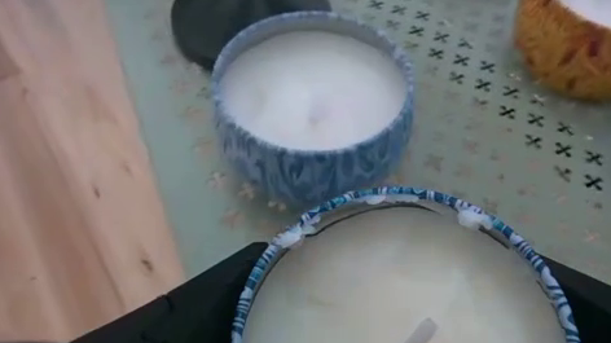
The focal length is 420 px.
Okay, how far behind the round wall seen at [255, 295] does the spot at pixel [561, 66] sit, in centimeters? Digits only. 7.7
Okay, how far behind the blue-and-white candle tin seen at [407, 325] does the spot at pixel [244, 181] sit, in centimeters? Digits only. 7.6
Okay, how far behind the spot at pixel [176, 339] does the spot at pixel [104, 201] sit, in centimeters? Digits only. 26.2
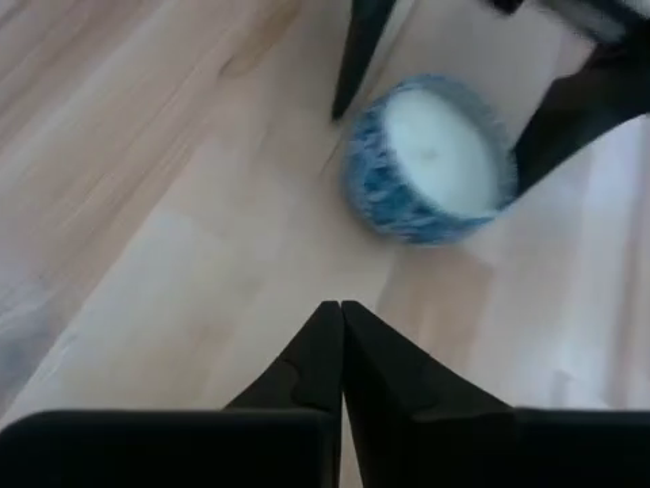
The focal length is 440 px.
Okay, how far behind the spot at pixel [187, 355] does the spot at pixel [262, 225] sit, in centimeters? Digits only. 3.3
